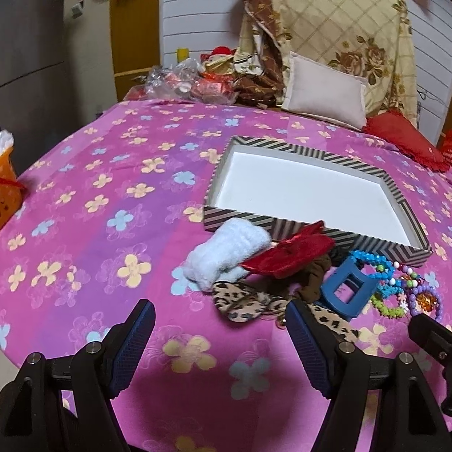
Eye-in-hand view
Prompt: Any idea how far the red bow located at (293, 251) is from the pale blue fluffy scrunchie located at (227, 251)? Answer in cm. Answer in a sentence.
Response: The pale blue fluffy scrunchie located at (227, 251) lies at a distance from the red bow located at (293, 251) of about 6.7 cm.

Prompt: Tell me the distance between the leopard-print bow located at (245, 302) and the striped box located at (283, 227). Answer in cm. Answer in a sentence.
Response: Measured point to point, the leopard-print bow located at (245, 302) and the striped box located at (283, 227) are 10.4 cm apart.

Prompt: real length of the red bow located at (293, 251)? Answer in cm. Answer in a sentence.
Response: Lengthwise, the red bow located at (293, 251) comes in at around 5.8 cm.

